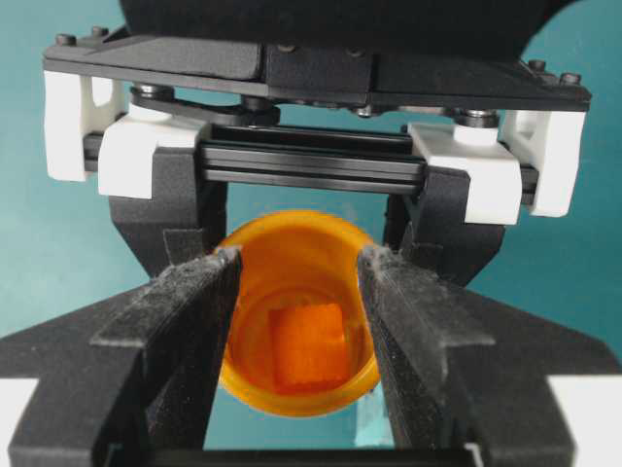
Which is nearer to us in this shot, the surface at (208, 265) or the surface at (56, 329)? Tell me briefly. Answer: Pretty sure it's the surface at (56, 329).
Compare the depth of the surface at (154, 226) and the surface at (29, 208). Which is farther? Tell me briefly. Answer: Farther: the surface at (29, 208)
Which is closer: the surface at (584, 434), the surface at (580, 64)? Tell me briefly. Answer: The surface at (584, 434) is the nearer one.
Could you estimate how far the surface at (477, 169) is from the camera in cm? Tell me briefly. Answer: It's 14.5 cm away.
Could you work out the distance between the surface at (477, 169) and the surface at (29, 208) in cm? Tell me briefly. Answer: It comes to 26.7 cm.
